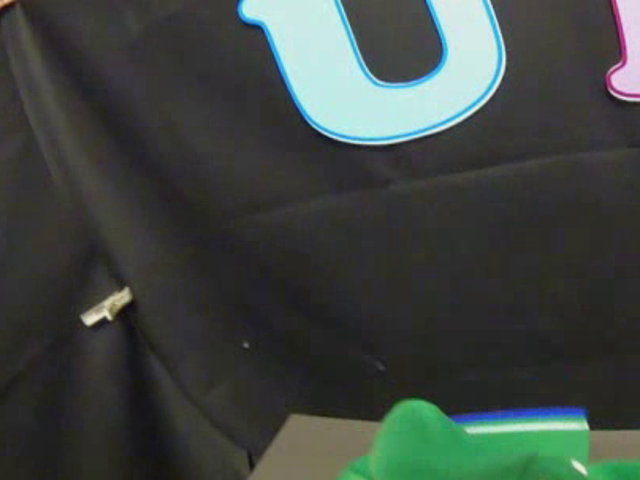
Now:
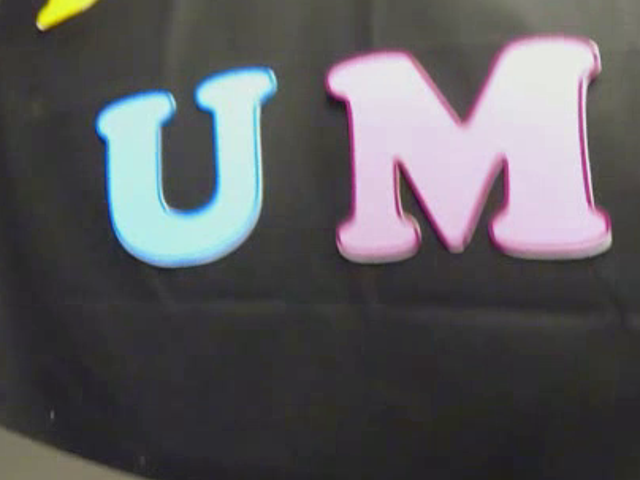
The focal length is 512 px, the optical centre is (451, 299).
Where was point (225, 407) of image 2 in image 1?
[493, 290]
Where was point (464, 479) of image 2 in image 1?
out of view
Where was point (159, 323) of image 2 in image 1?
[393, 213]
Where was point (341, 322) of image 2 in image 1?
[630, 173]
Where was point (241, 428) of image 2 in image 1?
[514, 308]
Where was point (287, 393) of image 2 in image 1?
[570, 260]
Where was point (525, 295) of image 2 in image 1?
out of view
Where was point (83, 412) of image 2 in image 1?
[294, 338]
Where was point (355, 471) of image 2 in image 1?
out of view
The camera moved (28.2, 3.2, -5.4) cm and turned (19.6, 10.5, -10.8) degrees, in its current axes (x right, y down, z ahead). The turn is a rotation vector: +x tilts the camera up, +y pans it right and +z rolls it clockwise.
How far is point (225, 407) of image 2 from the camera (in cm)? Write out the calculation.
In image 1: (493, 290)
Lens distortion: too large to triangulate
Depth by eye ≈ 78.1 cm
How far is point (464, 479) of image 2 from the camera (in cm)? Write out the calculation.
In image 1: out of view, so can't triangulate
Depth by eye ≈ 76.4 cm
